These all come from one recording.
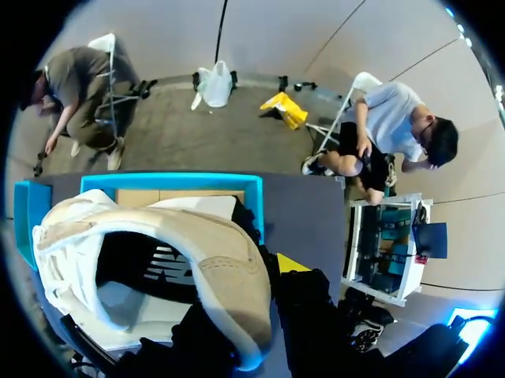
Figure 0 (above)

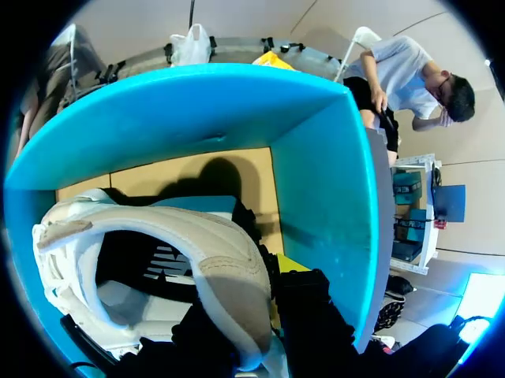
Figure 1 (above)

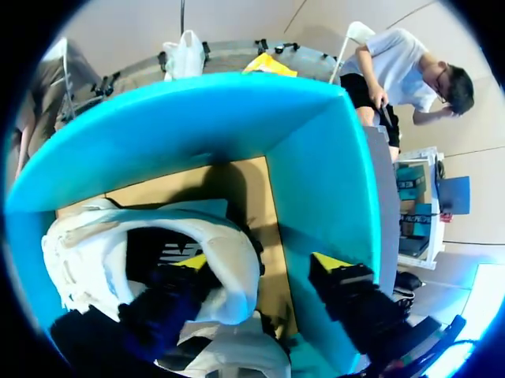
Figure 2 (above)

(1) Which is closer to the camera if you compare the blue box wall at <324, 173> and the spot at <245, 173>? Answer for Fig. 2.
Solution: blue box wall at <324, 173>
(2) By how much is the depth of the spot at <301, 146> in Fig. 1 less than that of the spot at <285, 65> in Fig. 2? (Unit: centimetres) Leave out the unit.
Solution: 100.8
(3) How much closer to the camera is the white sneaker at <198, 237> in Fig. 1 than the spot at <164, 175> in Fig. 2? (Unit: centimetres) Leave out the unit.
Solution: 8.8
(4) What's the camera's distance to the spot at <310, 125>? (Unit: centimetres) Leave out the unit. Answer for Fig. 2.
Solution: 10.2
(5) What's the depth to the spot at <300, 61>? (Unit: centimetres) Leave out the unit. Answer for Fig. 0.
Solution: 109.3
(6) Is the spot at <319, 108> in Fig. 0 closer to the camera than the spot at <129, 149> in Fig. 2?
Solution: no
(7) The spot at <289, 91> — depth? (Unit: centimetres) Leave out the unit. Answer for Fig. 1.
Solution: 8.0
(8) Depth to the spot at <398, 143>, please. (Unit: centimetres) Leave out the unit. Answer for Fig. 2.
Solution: 71.7
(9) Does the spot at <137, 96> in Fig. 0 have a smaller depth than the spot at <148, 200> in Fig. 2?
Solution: no
